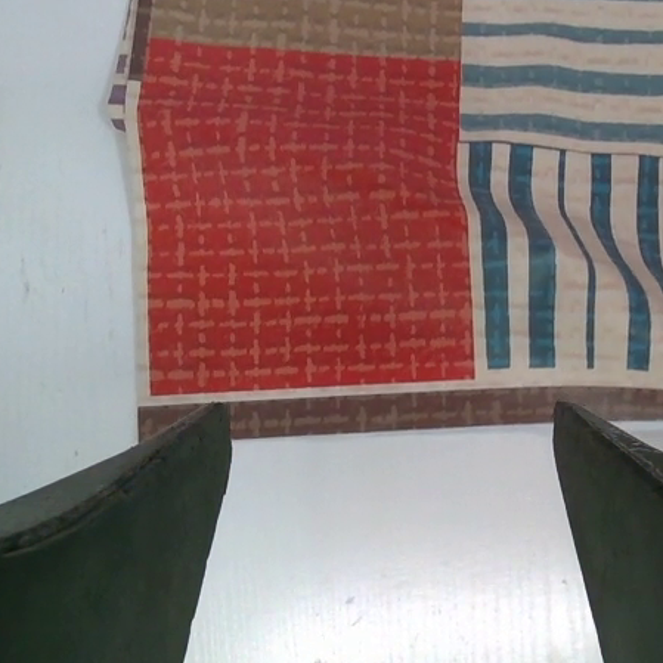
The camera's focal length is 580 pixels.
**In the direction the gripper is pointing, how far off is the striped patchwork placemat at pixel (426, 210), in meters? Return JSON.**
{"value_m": 0.150}

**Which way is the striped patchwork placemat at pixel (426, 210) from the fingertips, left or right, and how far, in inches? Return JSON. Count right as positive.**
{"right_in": 0.6}

